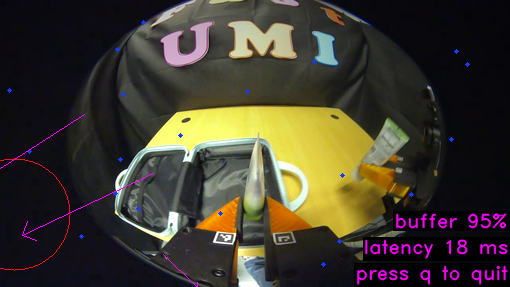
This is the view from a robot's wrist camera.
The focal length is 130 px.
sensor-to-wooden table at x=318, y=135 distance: 468 millimeters
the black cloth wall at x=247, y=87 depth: 601 millimeters
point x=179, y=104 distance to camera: 624 millimeters
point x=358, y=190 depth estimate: 258 millimeters
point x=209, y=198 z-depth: 265 millimeters
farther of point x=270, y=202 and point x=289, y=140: Point x=289, y=140
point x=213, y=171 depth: 329 millimeters
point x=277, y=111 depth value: 645 millimeters
